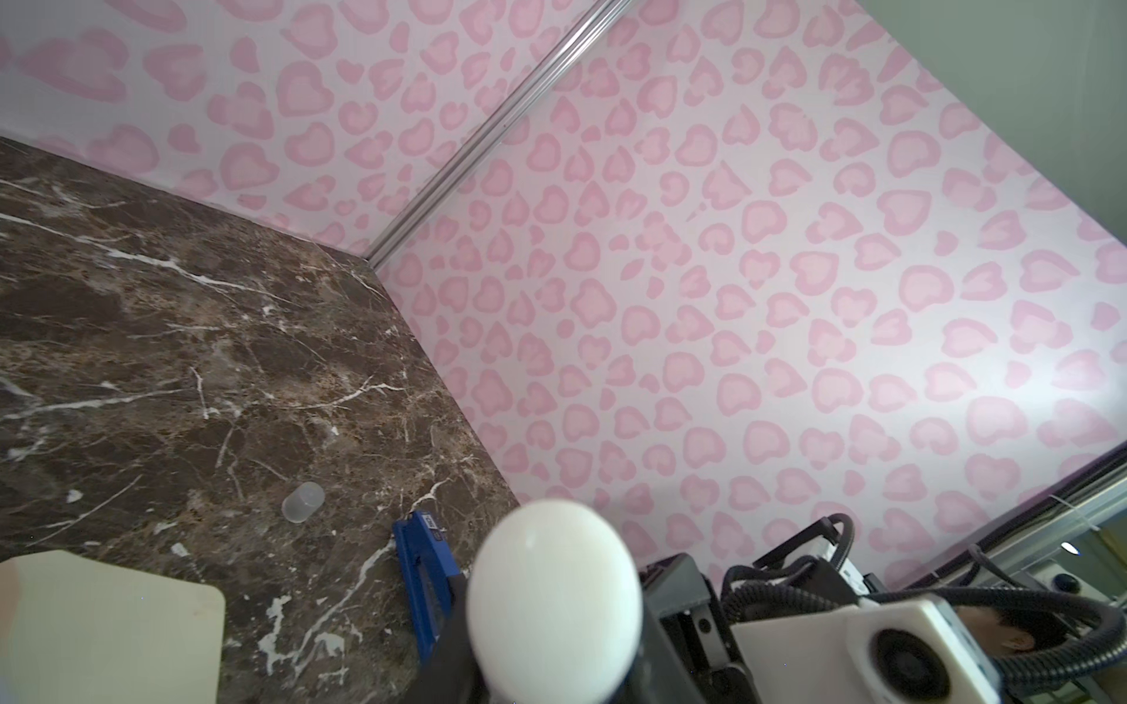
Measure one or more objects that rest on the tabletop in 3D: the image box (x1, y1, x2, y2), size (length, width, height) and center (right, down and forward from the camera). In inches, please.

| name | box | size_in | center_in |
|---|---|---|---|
| clear plastic cup | [282, 482, 325, 523] | [0.9, 0.7, 1.0] | [-9.5, 5.1, 14.0] |

